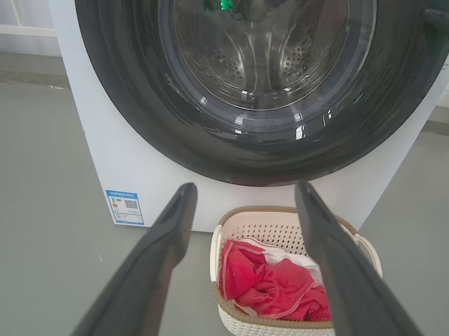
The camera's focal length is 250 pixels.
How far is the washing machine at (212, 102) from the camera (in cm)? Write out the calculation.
Physical size ~ 59.8 cm
Edge pixels: (75, 102), (436, 102)
Size in pixels = 436 - 75 = 361 px
Depth = focal length * physical size / size in pixels = 250 * 59.8 / 361 = 41.4 cm
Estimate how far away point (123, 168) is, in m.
0.49
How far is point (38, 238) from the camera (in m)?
0.57
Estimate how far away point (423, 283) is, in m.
0.60
